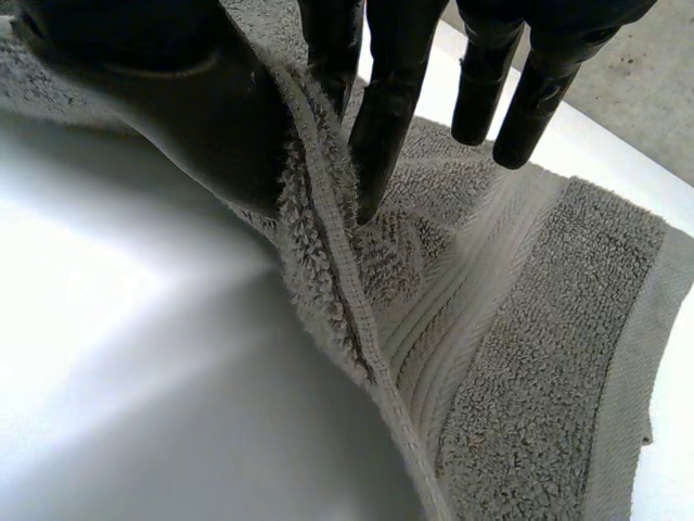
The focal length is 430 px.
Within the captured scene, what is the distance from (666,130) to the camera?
53.6cm

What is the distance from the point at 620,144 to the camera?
54.6 centimetres

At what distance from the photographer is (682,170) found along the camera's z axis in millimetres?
538

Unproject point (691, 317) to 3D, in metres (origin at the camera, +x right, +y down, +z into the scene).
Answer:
(0.245, 0.043, 0.298)

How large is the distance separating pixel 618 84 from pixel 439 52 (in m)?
0.247

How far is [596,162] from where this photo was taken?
452 millimetres

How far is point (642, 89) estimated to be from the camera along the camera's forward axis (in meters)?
0.538

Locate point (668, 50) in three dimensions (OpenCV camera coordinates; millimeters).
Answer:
(392, -249, 511)

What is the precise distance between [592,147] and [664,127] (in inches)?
5.41

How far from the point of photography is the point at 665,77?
520 mm

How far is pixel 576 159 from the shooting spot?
429 mm

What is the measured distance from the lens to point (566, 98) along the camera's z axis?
1.956 feet

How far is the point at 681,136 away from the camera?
0.528 m

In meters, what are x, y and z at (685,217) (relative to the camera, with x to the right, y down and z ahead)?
(0.354, -0.041, 0.437)
